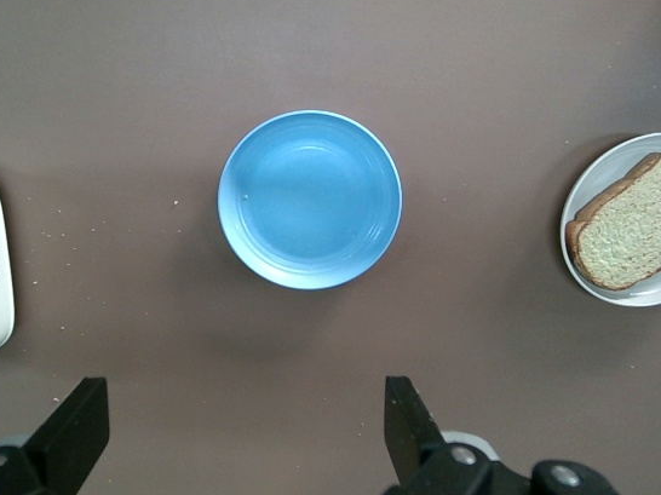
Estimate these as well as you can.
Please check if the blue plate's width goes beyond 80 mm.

yep

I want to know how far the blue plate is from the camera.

527 mm

